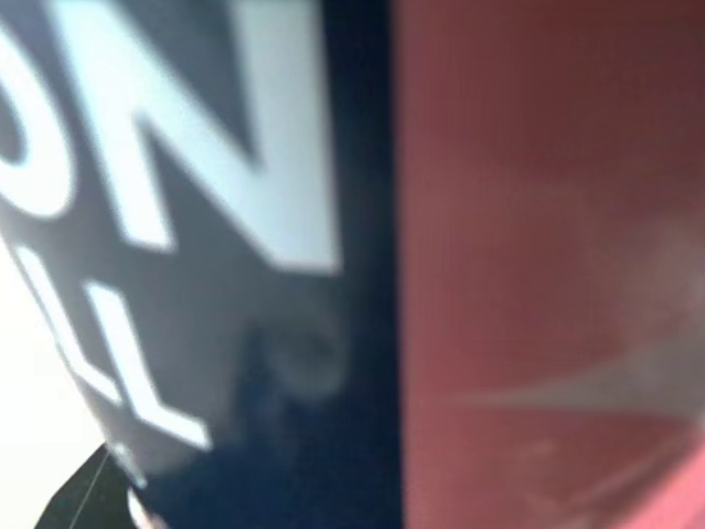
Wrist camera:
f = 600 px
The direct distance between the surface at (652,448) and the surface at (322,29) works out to 2 inches.
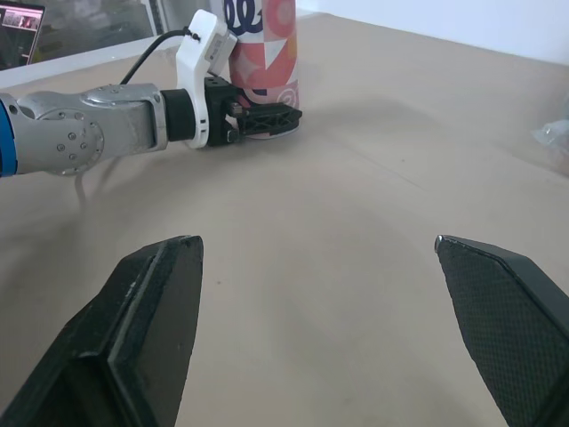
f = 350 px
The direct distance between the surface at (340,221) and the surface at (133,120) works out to 8 inches.
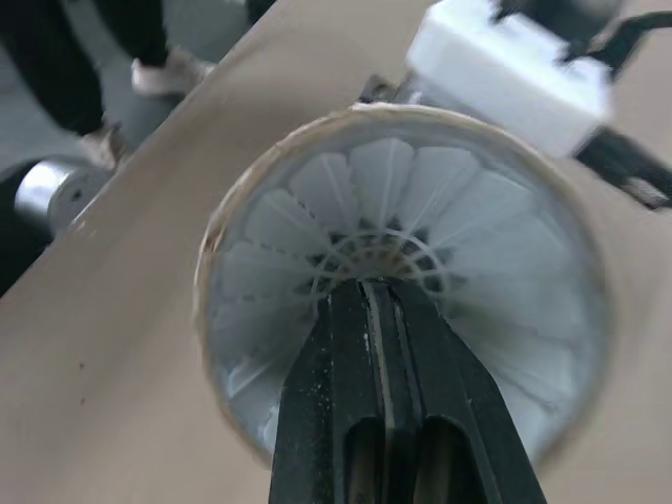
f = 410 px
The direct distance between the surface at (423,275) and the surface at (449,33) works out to 2 inches.
